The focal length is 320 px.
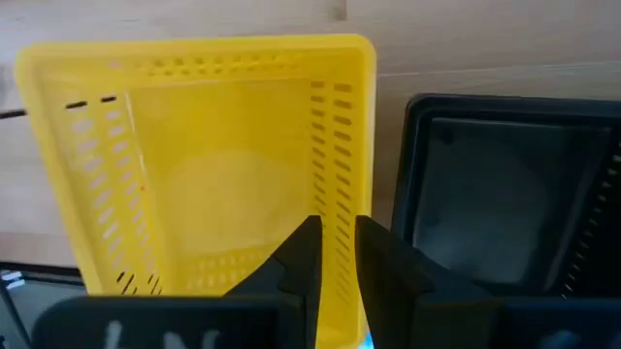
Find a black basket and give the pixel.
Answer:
(505, 184)

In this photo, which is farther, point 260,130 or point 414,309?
point 260,130

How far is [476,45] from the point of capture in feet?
0.66

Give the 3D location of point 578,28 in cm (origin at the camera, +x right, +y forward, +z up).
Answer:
(16.2, 18.6, 8.8)

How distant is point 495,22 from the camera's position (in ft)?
0.64

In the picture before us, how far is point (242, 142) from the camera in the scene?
21.3 cm

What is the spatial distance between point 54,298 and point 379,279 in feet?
1.65

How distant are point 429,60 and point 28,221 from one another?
0.47 m

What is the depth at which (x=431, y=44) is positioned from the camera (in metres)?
0.21

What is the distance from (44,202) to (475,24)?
0.46 metres

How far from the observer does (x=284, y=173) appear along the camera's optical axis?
0.22 m

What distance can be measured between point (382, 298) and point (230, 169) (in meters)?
0.16

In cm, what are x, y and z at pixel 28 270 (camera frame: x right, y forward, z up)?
(-36.5, 39.7, -12.5)

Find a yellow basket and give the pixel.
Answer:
[194,174]

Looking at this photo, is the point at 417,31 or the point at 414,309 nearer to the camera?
the point at 414,309

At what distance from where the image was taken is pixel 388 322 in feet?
0.24

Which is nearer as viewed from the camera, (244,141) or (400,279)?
(400,279)

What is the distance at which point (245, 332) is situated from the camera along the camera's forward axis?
0.03 meters

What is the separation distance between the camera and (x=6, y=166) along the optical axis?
340 millimetres
